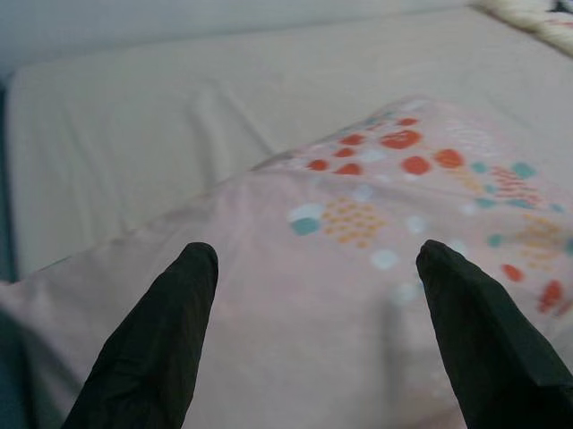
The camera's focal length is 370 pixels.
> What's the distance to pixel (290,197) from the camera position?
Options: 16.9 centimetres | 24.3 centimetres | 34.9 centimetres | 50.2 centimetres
34.9 centimetres
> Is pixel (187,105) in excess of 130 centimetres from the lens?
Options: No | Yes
No
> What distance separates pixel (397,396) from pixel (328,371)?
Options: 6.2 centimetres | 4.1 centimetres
6.2 centimetres
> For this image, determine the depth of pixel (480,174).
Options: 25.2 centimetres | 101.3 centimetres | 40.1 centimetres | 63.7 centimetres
40.1 centimetres
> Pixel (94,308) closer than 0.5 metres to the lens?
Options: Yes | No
Yes
